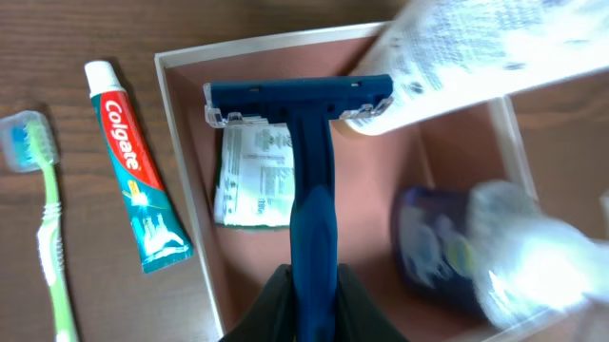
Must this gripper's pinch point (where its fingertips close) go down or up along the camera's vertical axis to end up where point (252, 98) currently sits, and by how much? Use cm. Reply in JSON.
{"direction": "up", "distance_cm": 5.3}

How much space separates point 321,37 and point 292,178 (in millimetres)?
94

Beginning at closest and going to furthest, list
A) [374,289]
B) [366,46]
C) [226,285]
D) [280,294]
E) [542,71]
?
[280,294] < [542,71] < [366,46] < [226,285] < [374,289]

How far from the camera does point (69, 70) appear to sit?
0.21 m

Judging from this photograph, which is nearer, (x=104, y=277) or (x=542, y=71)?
(x=542, y=71)

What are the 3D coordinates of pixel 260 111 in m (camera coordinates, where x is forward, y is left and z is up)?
(0.086, 0.013, 0.017)

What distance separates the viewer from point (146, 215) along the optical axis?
20.5cm

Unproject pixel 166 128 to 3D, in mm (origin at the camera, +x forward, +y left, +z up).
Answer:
(226, 103, 32)

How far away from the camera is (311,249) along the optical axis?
0.243 feet

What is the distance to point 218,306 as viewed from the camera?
14.5cm

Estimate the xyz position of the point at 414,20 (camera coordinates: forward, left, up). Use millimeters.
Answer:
(142, -49, 70)

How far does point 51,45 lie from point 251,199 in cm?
17.7

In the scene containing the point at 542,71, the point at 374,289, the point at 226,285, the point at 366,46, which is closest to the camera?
the point at 542,71

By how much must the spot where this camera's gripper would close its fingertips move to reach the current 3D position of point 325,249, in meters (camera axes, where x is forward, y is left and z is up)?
(-0.021, -0.005, 0.015)

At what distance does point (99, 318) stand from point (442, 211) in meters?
0.24

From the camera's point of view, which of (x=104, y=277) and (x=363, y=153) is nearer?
(x=104, y=277)

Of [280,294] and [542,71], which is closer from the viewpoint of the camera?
[280,294]

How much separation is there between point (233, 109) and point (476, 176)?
194mm

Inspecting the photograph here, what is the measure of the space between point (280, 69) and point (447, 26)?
0.337 ft

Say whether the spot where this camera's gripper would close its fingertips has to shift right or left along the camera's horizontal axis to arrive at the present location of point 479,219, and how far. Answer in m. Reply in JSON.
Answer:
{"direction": "right", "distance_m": 0.096}

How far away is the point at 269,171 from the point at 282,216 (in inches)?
1.25

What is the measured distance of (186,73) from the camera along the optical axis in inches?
6.41

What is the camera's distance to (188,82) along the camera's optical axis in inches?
6.93

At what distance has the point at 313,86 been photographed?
0.280 ft

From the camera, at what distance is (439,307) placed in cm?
21.4

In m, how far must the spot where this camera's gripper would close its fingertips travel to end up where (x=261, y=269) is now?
0.15

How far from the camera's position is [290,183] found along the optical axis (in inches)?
8.46
